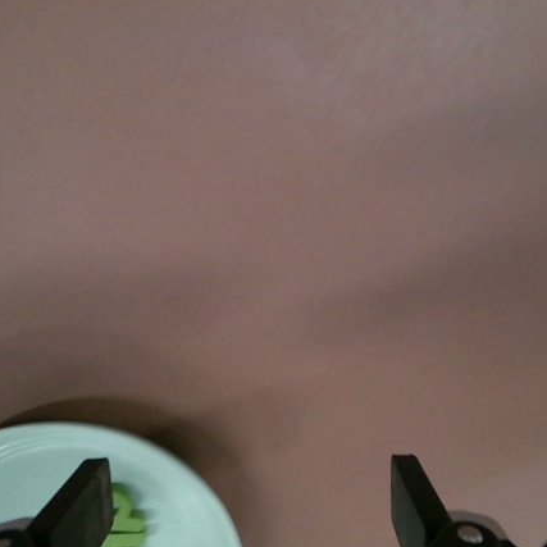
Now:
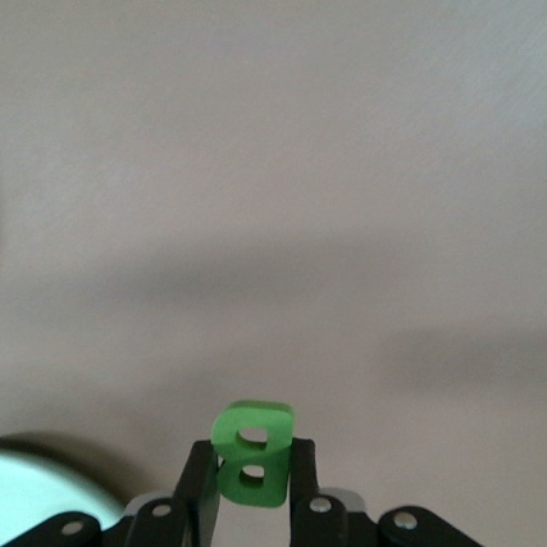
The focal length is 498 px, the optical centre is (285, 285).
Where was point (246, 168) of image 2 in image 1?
[278, 64]
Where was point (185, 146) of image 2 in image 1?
[214, 49]
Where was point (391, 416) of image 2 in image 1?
[436, 280]
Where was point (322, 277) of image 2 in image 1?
[360, 159]
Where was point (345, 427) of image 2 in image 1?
[397, 300]
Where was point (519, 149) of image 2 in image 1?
[508, 19]
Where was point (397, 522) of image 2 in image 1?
on the gripper
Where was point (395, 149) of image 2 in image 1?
[409, 30]
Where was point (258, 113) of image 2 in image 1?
[282, 8]
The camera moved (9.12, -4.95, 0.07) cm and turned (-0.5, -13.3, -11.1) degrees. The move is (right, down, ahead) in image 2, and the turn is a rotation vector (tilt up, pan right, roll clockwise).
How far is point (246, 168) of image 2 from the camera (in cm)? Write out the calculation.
In image 1: (278, 64)
Lens distortion: small
Without the rotation = (278, 64) rotated by (0.5, 13.3, 11.1) degrees = (440, 65)
Disparity in x = 440 - 246 = 194 px
Pixels from centre = 440 - 285 = 155 px
Depth = (focal length * move right - pixels from centre * move ahead) / disparity = (498 * 9.12 - 155 * 0.07) / 194 = (4541.76 - 10.85) / 194 = 4530.91 / 194 = 23.4 cm
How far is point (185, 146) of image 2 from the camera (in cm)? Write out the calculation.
In image 1: (214, 49)
Lens distortion: small
Without the rotation = (214, 49) rotated by (0.5, 13.3, 11.1) degrees = (377, 44)
Disparity in x = 377 - 185 = 192 px
Pixels from centre = 377 - 285 = 92 px
Depth = (focal length * move right - pixels from centre * move ahead) / disparity = (498 * 9.12 - 92 * 0.07) / 192 = (4541.76 - 6.44) / 192 = 4535.32 / 192 = 23.6 cm
